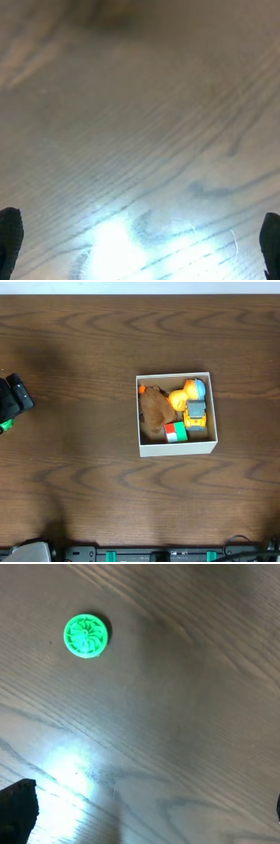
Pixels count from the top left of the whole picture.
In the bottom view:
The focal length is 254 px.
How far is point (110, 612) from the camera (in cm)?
32.8
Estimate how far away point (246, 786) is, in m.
0.367
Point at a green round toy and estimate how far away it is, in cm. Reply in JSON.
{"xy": [86, 635], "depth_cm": 30.2}
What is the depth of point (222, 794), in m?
0.364
